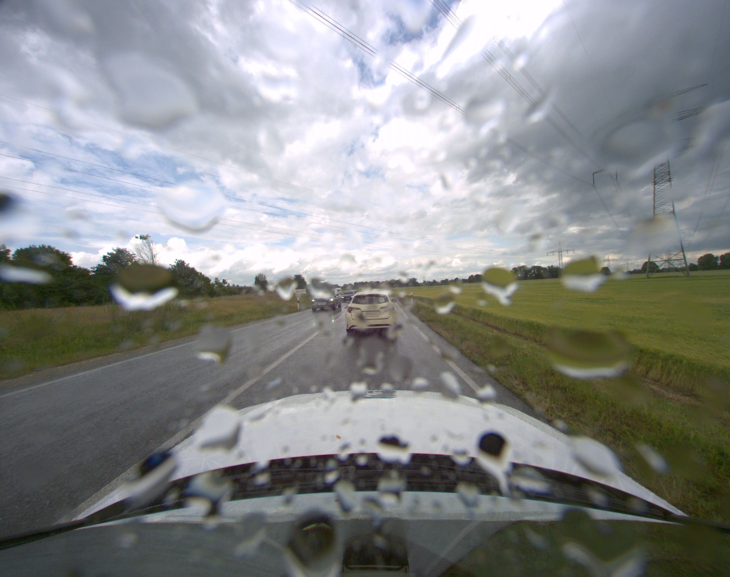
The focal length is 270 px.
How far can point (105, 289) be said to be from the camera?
55.0m

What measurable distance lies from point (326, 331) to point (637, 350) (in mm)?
8573

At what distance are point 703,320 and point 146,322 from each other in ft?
77.1

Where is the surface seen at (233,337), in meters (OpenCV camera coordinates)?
(-4.65, 1.69, 9.32)

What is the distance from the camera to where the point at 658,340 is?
23.6 feet

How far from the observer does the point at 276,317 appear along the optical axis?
16.1 m

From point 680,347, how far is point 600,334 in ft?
5.42

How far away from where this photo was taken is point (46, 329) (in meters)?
2.93

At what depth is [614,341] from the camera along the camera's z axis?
23.6 ft

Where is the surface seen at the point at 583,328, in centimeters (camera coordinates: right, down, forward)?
(743, 141, 948)

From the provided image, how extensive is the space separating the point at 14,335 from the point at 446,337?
25.9 ft

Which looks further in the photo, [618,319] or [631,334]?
[618,319]

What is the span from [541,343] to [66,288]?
69326 millimetres

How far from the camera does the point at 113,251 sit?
6613 cm

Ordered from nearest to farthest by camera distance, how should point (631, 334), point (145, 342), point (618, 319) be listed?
point (631, 334)
point (145, 342)
point (618, 319)

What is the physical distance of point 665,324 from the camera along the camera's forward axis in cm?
1044

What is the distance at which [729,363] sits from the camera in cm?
489

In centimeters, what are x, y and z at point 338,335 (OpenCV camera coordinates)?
(-99, 152, 864)

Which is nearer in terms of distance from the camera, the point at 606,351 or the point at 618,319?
the point at 606,351

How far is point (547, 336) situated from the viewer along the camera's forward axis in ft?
31.9

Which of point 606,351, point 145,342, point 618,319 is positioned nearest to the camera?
point 606,351

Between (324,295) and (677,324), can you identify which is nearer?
(677,324)

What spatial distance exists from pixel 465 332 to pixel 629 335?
4901 mm
